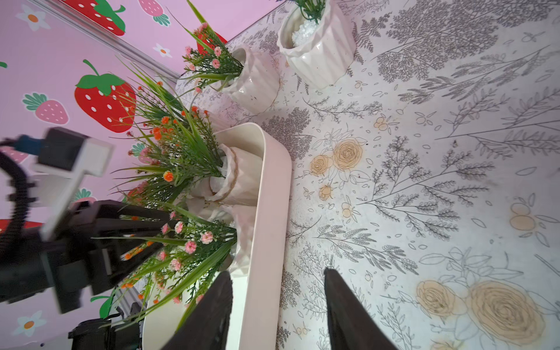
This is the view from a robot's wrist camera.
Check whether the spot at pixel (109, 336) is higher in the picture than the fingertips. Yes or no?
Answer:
No.
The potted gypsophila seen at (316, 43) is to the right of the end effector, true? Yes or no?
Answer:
Yes
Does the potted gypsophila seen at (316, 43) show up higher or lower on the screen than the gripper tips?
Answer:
Higher.
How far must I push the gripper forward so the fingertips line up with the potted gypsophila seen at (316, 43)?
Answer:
Approx. 22.7 cm.
